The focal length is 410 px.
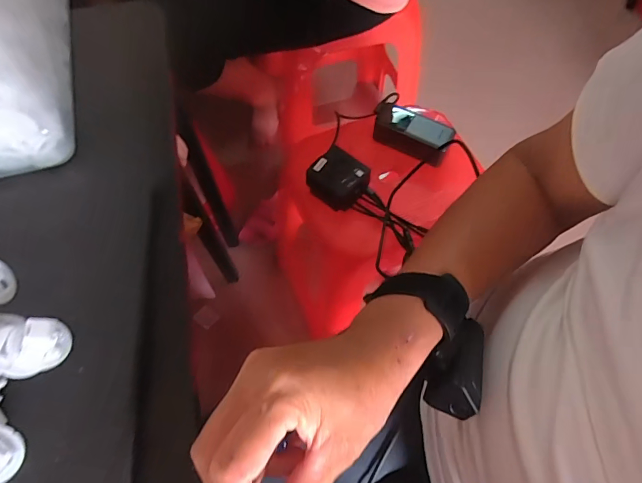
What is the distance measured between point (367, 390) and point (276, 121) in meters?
0.99

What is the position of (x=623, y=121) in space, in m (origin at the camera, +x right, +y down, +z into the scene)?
(0.174, -0.069, 0.233)

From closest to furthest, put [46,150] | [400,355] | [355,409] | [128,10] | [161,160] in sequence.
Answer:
1. [355,409]
2. [400,355]
3. [46,150]
4. [161,160]
5. [128,10]

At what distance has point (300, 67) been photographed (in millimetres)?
1273

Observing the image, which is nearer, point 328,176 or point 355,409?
point 355,409

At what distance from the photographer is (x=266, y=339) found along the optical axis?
3.637 feet

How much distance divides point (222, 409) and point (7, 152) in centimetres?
27.7

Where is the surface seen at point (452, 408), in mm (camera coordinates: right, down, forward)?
(88, 111, 267)

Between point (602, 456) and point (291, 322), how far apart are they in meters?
0.96

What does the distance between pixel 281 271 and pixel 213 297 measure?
0.623 ft

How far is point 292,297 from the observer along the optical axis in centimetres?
112.8

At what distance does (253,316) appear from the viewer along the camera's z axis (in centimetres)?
110.6

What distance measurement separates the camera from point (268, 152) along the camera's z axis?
1154 mm

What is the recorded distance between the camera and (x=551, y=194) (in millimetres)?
309

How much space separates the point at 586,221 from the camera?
0.33 meters

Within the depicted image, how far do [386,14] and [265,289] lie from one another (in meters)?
0.70

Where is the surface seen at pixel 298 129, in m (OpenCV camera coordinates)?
(-0.060, -0.308, 1.157)

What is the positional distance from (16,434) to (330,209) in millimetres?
489

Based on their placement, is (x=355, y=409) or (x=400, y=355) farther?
(x=400, y=355)

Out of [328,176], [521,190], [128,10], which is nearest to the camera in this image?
[521,190]

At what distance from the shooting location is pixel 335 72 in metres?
1.33

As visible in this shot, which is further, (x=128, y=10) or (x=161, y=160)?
(x=128, y=10)

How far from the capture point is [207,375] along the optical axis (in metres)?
1.03
